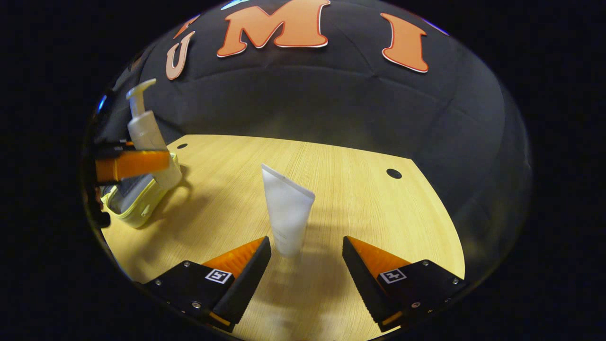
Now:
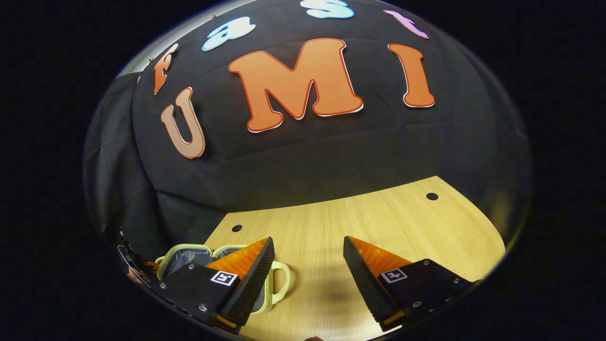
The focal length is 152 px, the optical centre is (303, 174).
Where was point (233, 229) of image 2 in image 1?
[178, 146]
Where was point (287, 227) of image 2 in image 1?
[222, 149]
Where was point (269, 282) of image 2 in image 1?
[158, 195]
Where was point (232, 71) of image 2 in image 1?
out of view
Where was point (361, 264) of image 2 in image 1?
on the gripper
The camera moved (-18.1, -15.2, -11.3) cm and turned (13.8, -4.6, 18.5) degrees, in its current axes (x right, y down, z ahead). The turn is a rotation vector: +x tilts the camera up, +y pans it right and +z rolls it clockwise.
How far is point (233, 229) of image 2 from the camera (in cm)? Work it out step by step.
In image 1: (178, 146)
Lens distortion: too large to triangulate
Depth by eye ~ 69.9 cm
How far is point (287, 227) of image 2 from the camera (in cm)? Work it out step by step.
In image 1: (222, 149)
Lens distortion: too large to triangulate
Depth by eye ~ 63.1 cm
